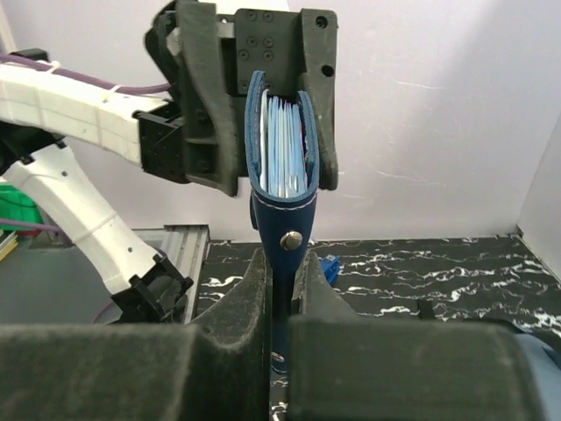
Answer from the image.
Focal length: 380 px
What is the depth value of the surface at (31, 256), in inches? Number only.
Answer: 30.7
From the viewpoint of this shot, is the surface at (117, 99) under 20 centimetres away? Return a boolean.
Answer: False
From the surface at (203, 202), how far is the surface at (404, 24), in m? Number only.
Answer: 0.521
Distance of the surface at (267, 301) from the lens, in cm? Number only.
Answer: 9.8
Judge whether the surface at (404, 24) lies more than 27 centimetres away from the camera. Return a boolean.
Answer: True
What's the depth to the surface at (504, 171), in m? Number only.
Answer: 0.811
